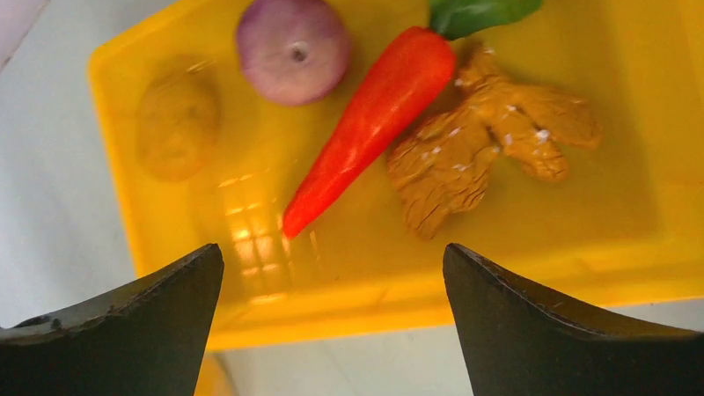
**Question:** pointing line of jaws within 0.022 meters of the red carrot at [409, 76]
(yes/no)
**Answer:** no

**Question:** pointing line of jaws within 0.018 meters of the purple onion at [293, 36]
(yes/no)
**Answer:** no

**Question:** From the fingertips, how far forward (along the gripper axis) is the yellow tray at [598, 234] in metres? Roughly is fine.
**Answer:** 0.05

